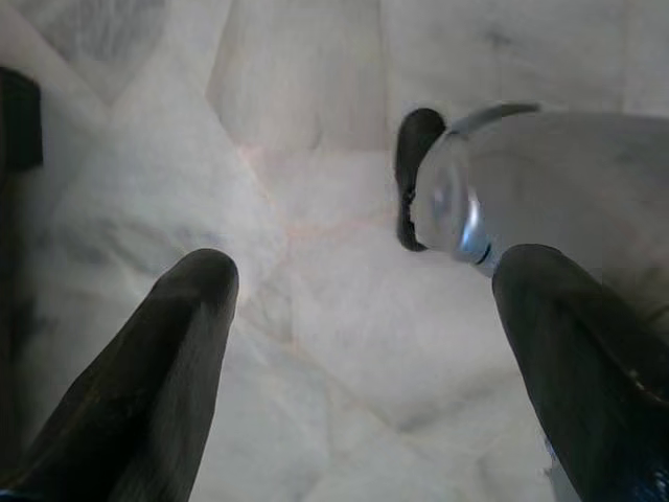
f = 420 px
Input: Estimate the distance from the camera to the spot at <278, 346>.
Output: approx. 64.3 cm
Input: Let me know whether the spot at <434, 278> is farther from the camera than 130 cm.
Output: no
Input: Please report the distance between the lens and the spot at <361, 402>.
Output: approx. 66.3 cm
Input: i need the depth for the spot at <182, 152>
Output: approx. 58.0 cm
